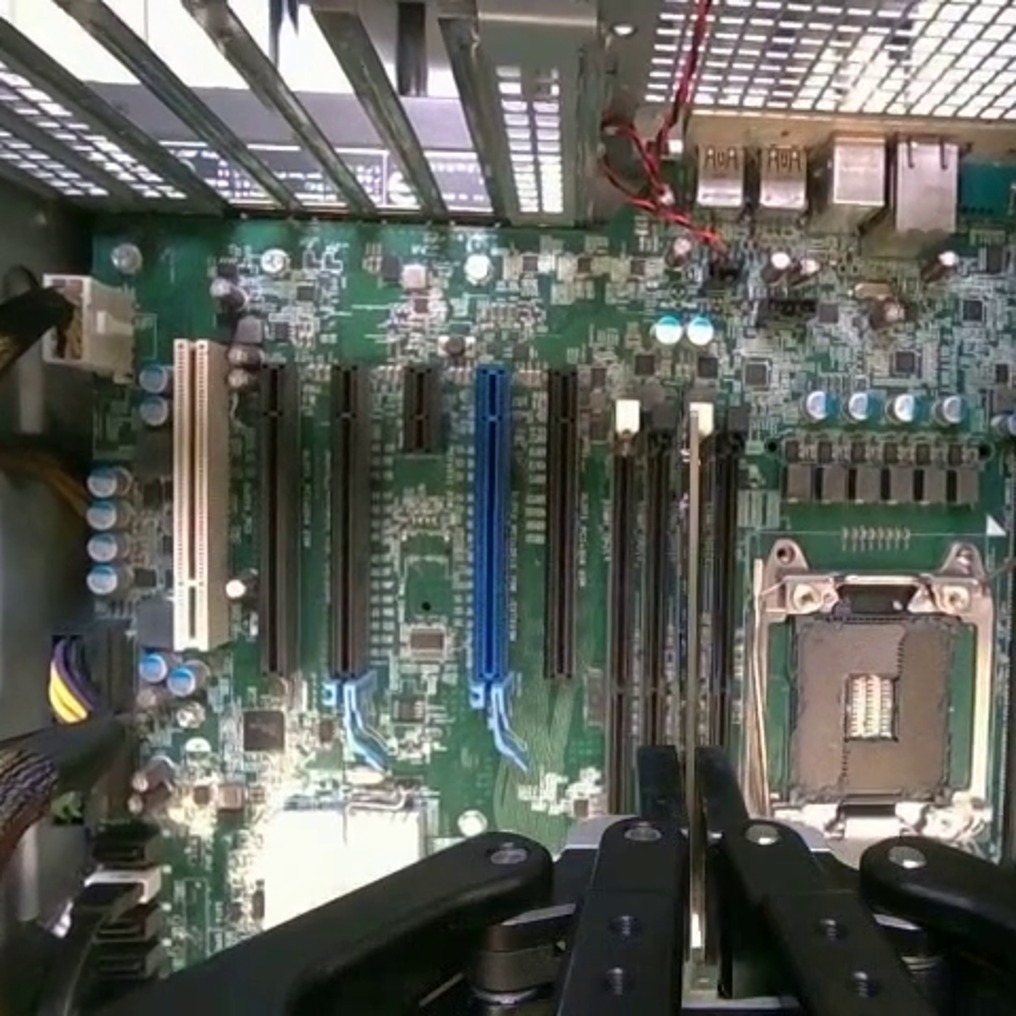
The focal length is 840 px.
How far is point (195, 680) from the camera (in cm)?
23.7
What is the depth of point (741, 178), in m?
0.231
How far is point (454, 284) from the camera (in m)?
0.244
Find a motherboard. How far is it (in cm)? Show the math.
Position in the image: (445, 487)
Opposite edges: (94, 595), (1013, 533)
Apparent size = √((1013 - 94)² + (595 - 533)²) = 921 px
Physical size ≈ 27.1 cm
Depth = focal length × physical size / apparent size = 840 × 27.1 / 921 = 24.7 cm
